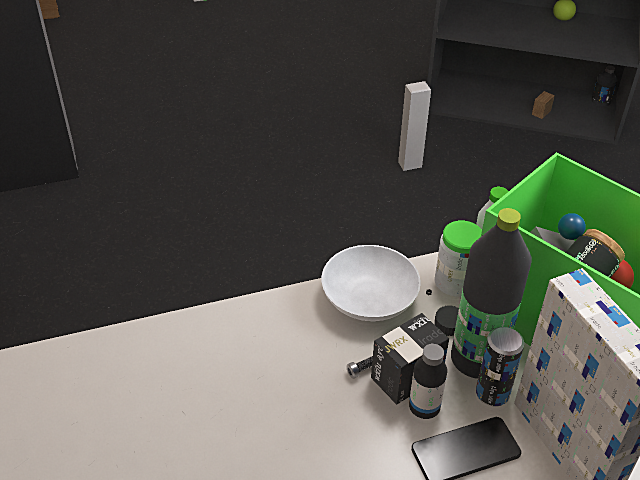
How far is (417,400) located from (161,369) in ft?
1.342

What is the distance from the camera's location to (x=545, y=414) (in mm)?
1227

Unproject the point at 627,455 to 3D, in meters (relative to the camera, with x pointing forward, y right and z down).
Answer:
(1.109, 0.404, 0.283)

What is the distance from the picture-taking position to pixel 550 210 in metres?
1.473

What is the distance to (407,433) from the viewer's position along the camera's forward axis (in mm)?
1267

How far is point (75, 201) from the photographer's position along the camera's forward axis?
2.697 meters

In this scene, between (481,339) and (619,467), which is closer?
(619,467)

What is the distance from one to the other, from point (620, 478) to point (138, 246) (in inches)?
67.79

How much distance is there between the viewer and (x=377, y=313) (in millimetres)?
1431

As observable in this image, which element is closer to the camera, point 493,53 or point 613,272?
point 613,272

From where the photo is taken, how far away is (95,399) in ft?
4.285

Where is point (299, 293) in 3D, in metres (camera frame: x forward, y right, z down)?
(1.469, -0.036, 0.093)

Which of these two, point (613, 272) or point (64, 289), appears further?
point (64, 289)

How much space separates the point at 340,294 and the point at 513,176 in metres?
1.512

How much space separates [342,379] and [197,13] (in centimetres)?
257.3

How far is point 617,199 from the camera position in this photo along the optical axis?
1.359m

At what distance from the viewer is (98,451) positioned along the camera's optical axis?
1.240 meters
